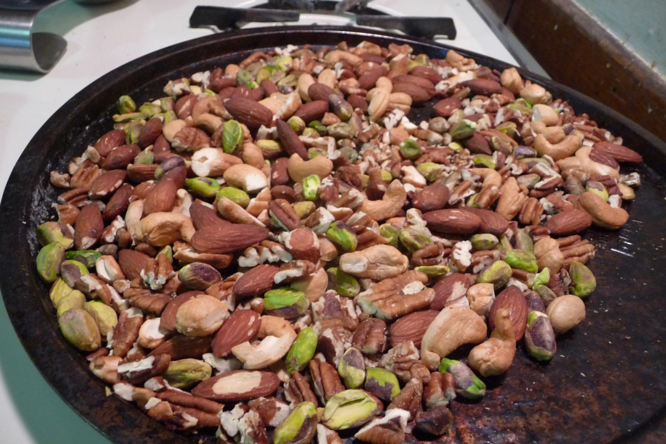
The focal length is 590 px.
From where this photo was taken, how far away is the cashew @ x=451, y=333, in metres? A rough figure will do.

Roughly 0.17 meters

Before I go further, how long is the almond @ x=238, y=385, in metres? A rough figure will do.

Roughly 0.02 meters

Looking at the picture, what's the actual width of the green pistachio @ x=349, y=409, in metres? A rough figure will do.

Roughly 0.01 meters

